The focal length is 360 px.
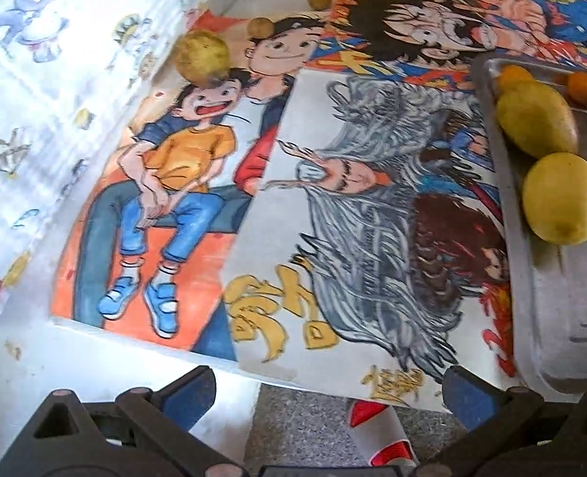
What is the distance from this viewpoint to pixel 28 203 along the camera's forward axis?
186 millimetres

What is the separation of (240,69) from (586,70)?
13.60 inches

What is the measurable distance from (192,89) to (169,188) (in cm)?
12.3

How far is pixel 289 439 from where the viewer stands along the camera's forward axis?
2.294 feet

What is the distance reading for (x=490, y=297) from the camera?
0.172m

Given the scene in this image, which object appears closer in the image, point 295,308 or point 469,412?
point 469,412

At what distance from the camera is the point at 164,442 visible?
63mm

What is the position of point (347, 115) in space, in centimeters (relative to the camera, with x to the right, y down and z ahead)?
(3.9, -9.5, 26.0)

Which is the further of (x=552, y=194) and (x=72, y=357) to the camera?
(x=72, y=357)

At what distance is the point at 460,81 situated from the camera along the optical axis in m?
0.267

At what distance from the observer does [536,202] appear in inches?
6.74

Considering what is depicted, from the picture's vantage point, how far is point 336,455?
2.181ft

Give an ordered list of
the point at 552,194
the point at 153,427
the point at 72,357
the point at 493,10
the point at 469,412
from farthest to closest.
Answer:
the point at 493,10 → the point at 72,357 → the point at 552,194 → the point at 469,412 → the point at 153,427

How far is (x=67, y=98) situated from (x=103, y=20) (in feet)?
0.216

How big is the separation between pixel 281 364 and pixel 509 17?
44.5 centimetres

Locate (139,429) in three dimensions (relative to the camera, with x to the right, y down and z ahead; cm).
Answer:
(-3.7, 4.2, 6.8)

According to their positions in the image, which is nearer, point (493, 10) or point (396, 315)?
point (396, 315)

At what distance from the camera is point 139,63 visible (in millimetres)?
249

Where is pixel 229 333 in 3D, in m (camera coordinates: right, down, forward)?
(-0.037, 0.053, 0.198)

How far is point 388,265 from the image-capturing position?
0.195 metres

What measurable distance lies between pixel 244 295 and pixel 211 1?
15.38 inches

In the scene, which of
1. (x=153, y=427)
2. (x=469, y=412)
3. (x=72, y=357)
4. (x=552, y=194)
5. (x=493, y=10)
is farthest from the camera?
(x=493, y=10)

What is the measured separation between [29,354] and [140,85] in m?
0.232
